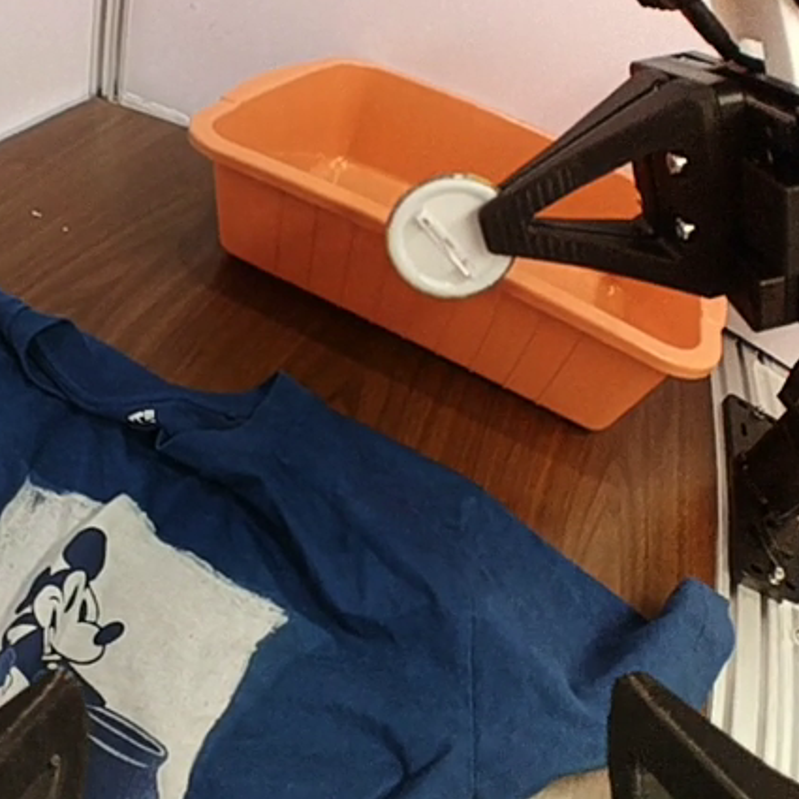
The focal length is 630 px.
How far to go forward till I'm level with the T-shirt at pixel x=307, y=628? 5.7 inches
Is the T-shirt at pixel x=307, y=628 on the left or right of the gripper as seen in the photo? left
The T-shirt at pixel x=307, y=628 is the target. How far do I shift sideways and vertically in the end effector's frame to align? left 0.7 inches / down 5.1 inches
